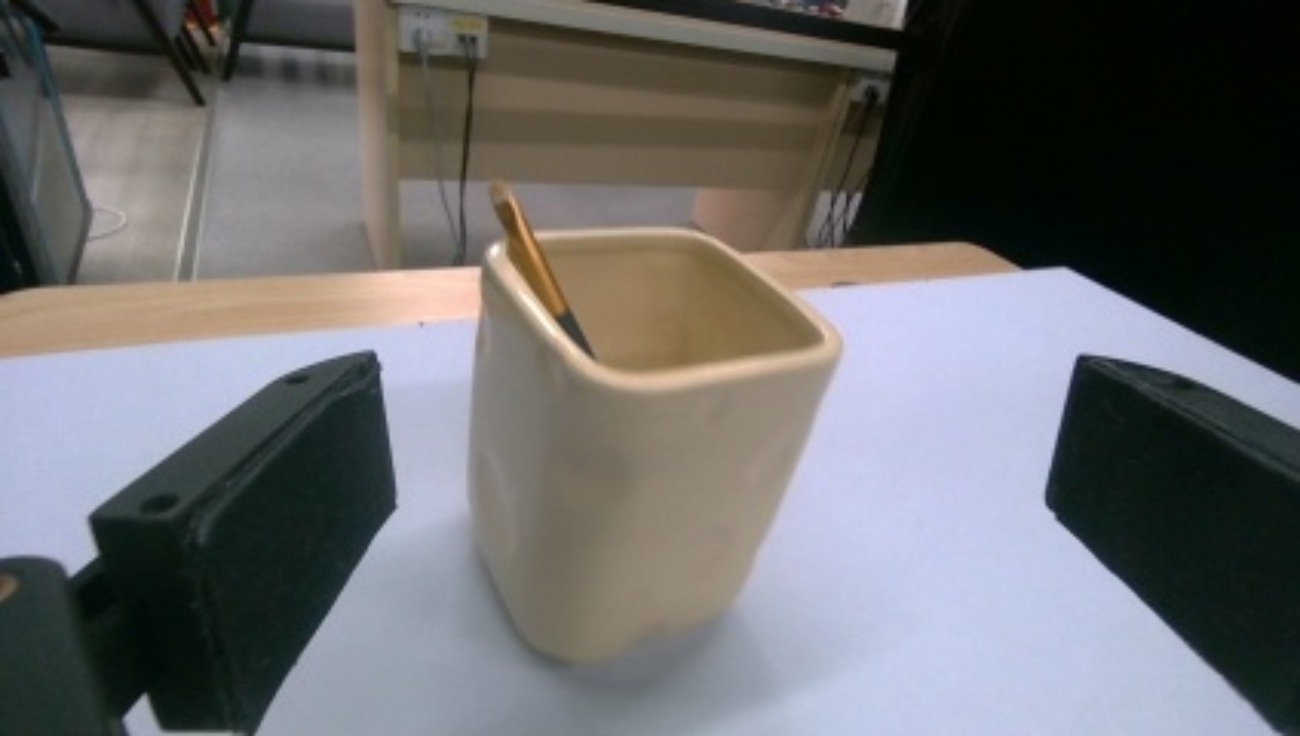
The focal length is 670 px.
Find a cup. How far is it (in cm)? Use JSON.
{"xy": [639, 443], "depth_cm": 15.5}
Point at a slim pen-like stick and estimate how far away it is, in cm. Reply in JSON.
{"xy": [525, 253], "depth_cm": 19.3}
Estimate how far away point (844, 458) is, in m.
0.330
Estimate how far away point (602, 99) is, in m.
1.564
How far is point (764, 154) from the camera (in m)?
1.842
